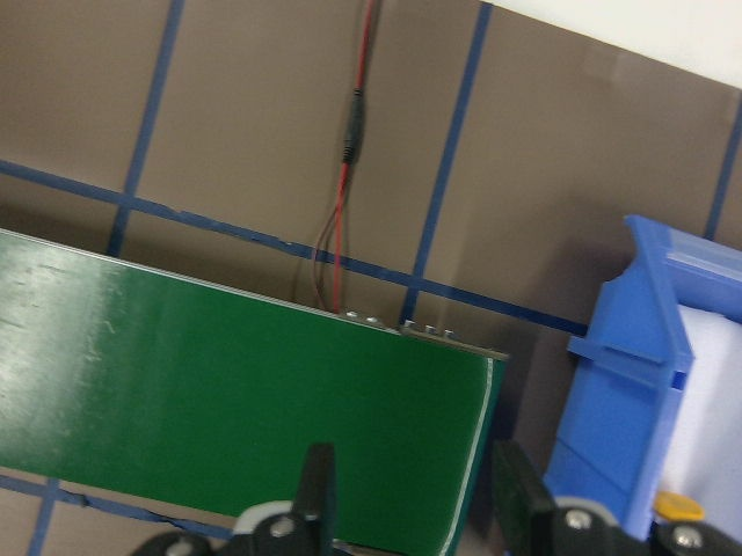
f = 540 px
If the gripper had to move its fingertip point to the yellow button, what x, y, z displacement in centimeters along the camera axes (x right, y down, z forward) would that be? (21.8, 11.8, 25.0)
